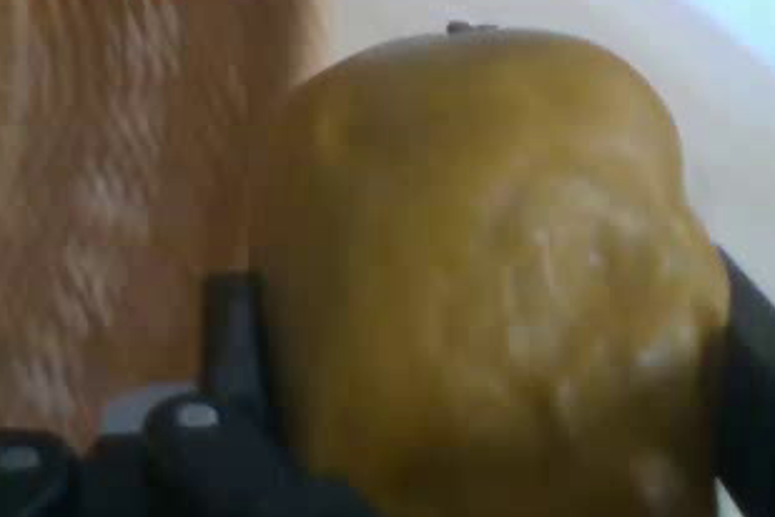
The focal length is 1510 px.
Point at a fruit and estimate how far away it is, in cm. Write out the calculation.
Position in the image: (490, 287)
Edges: (267, 301), (728, 301)
Size in the image = 728 - 267 = 461 px
True size ≈ 4.8 cm
Distance from the camera = focal length · true size / size in the image = 1510 · 4.8 / 461 = 15.7 cm
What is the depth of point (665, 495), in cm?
15.0
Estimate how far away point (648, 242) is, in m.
0.156
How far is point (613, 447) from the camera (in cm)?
14.9
